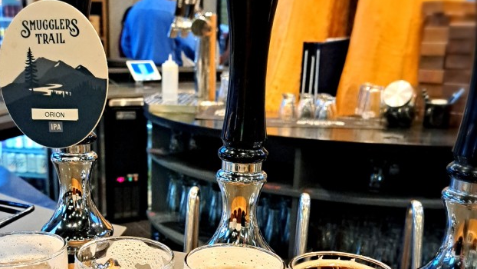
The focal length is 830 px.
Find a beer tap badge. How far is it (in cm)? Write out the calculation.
Position in the image: (54, 74)
Edge pixels: (44, 1), (63, 146)
Size in pixels = sqrt((63 - 44)**2 + (146 - 1)**2) = 146 px
True size ~ 12.3 cm
Distance = focal length * true size / size in pixels = 830 * 12.3 / 146 = 69.9 cm
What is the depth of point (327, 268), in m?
0.638
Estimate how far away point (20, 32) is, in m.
0.697
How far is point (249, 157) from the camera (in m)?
0.666
